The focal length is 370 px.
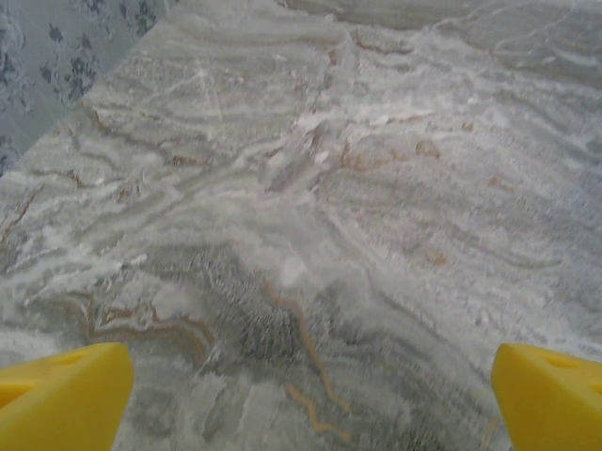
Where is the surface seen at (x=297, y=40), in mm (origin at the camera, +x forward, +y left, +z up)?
(292, 6, 147)

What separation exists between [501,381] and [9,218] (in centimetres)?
23.1

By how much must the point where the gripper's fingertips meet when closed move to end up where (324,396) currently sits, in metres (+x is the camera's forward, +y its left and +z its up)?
(0.042, -0.006, -0.028)

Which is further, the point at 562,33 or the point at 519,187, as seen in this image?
the point at 562,33

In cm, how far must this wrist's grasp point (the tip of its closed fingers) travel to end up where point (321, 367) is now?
5.2

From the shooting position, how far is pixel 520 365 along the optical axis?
8.1cm

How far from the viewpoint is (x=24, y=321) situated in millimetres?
156

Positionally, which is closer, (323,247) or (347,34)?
(323,247)

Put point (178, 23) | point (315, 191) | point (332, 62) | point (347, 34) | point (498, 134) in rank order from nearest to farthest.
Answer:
1. point (315, 191)
2. point (498, 134)
3. point (332, 62)
4. point (347, 34)
5. point (178, 23)

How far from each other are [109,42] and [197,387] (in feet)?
1.133

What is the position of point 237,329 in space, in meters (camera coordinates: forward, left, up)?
(0.152, 0.028, -0.042)

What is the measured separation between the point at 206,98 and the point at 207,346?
6.73 inches

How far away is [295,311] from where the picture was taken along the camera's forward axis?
15.5 centimetres

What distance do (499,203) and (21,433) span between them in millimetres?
198

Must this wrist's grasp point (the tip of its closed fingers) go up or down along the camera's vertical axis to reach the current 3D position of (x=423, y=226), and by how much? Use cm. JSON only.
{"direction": "up", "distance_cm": 3.5}

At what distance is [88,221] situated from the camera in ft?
0.618

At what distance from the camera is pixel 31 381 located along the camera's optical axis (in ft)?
0.231

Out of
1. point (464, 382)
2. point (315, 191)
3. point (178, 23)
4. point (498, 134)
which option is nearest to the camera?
point (464, 382)

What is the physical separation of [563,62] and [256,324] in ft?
0.921

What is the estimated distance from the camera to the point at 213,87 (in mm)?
256

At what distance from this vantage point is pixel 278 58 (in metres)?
0.276

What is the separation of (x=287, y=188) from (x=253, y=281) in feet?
0.187

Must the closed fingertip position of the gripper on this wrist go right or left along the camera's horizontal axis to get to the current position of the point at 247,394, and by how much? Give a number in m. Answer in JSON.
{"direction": "left", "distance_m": 0.023}

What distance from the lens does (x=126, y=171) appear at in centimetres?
20.9

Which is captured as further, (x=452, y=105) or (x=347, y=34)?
(x=347, y=34)

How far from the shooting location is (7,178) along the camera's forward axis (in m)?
0.210

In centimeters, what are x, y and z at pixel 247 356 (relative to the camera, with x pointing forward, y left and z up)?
(14.5, 2.3, -5.1)
